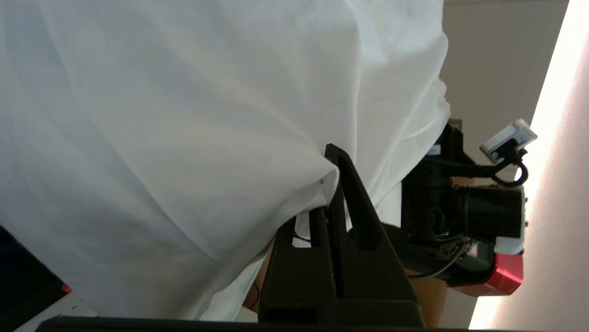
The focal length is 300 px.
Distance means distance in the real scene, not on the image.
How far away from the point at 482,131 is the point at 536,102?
0.513ft

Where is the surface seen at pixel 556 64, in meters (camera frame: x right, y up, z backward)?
(0.731, 0.295, -0.842)

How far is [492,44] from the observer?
0.875 metres

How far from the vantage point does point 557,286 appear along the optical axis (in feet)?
3.345

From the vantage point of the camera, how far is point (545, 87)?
2.838 feet

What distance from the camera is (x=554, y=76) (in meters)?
0.852

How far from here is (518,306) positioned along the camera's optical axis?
3.481ft

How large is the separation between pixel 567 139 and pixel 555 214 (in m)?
0.243

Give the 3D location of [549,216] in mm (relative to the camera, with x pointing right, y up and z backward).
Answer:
(819, -152, -966)

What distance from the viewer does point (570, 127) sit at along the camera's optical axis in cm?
87.2

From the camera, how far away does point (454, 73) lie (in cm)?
93.1

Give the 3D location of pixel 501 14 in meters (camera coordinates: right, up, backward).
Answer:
(0.577, 0.433, -0.838)

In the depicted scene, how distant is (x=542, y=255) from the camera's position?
1.014m

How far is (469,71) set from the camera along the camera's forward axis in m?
0.916
